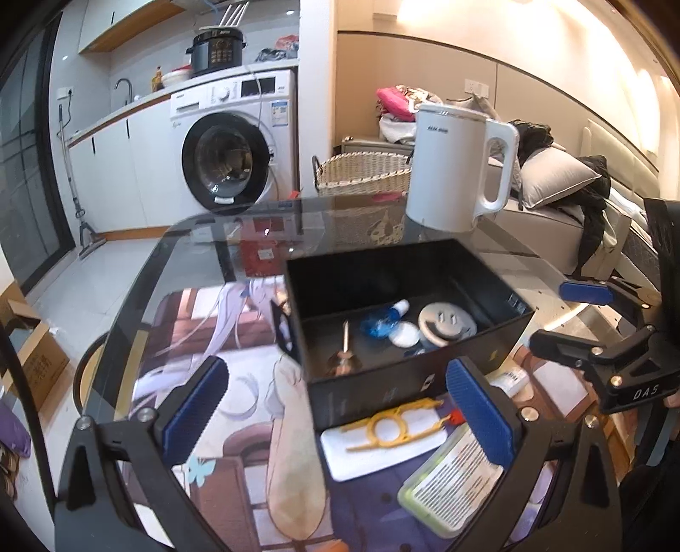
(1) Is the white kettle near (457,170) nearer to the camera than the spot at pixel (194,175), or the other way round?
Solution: The white kettle near (457,170).
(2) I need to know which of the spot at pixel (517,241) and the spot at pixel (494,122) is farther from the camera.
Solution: The spot at pixel (517,241).
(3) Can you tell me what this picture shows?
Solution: A gripper with blue pads reaches over a table in a home, where small items lie in and around an open black box, with a kitchen area and a cluttered sofa or bed behind.
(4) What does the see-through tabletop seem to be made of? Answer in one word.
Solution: Glass
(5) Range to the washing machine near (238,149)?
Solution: 1.117 m.
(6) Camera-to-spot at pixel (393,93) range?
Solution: 1.094 m.
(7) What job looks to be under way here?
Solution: It looks like small items are being sorted into or out of an open box, though nothing is being held yet.
